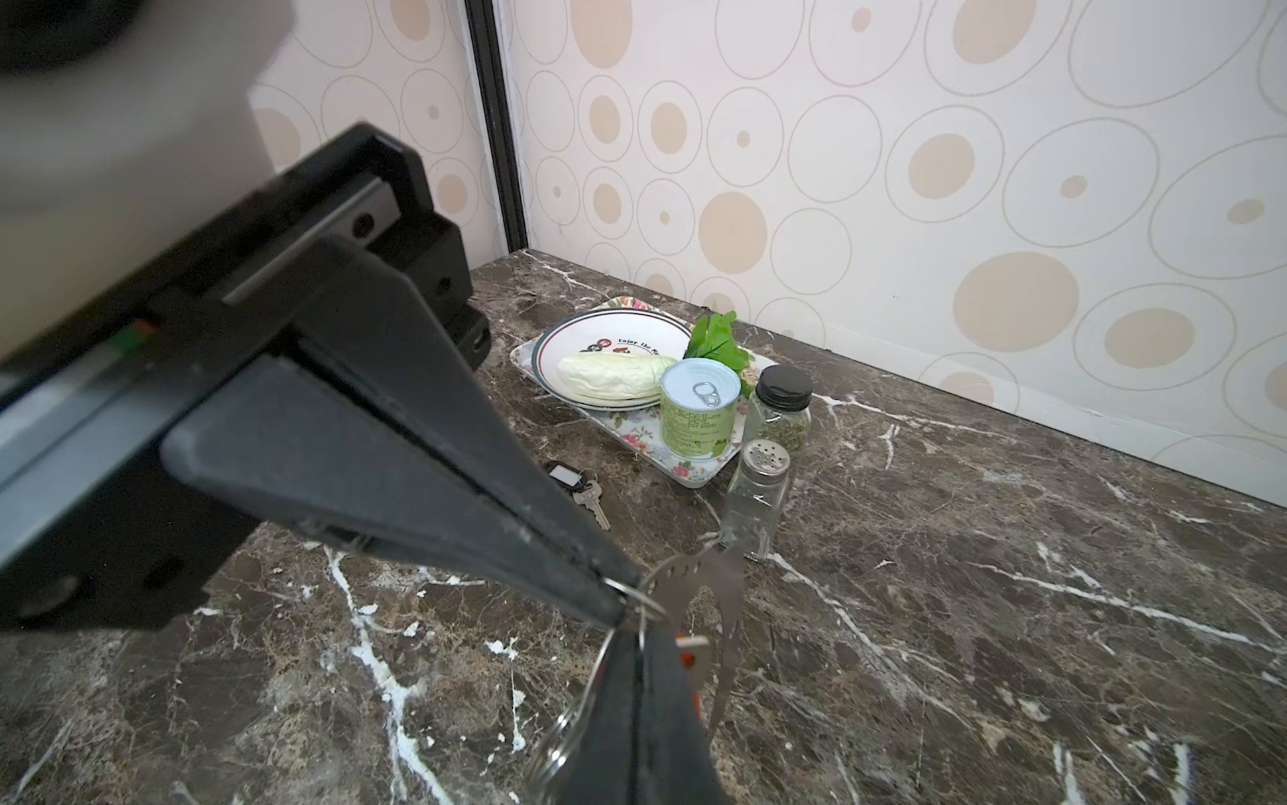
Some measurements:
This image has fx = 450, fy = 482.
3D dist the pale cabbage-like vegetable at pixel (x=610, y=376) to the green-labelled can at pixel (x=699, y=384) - 4 inches
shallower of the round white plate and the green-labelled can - The green-labelled can
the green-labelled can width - 3 inches
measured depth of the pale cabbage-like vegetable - 18 inches
